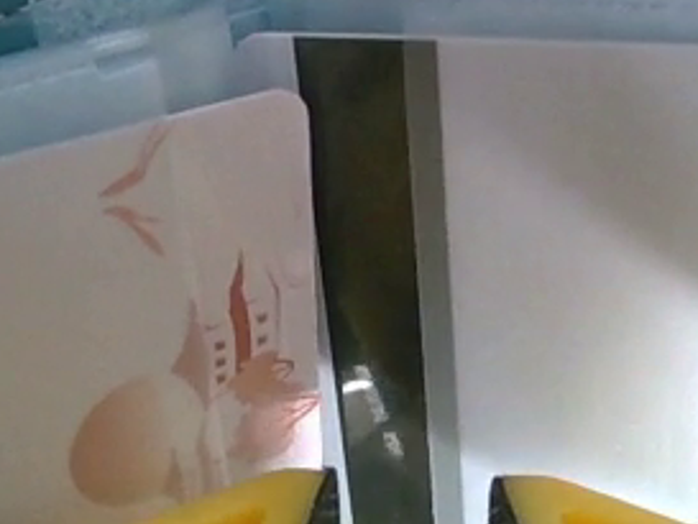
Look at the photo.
The depth of pixel <397, 162> is 0.089 m.
From where the picture was taken, pixel <285, 31> is about 0.087 m away.
In the real scene, pixel <285, 31> and pixel <302, 134> are separated by 0.009 m, point to point.
The z-distance from the camera to pixel <405, 6> is 0.083 m.
Relative to the camera, pixel <34, 446> sits at a depth of 0.083 m.
